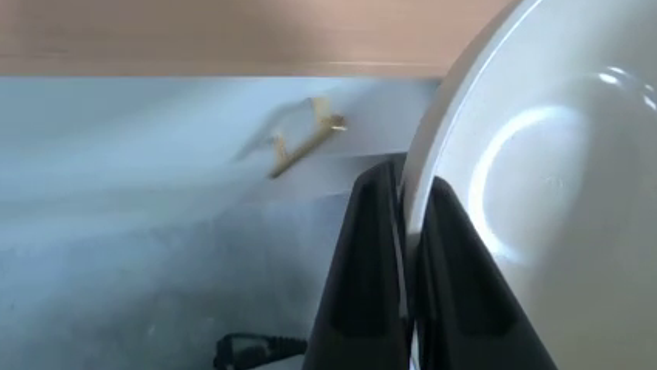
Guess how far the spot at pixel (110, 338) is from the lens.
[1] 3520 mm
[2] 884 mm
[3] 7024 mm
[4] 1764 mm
2
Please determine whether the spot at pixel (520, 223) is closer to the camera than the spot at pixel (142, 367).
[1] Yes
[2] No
1
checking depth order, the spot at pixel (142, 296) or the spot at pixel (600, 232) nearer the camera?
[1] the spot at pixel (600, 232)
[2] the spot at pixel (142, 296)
1
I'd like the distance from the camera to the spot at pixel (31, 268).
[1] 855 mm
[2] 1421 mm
1
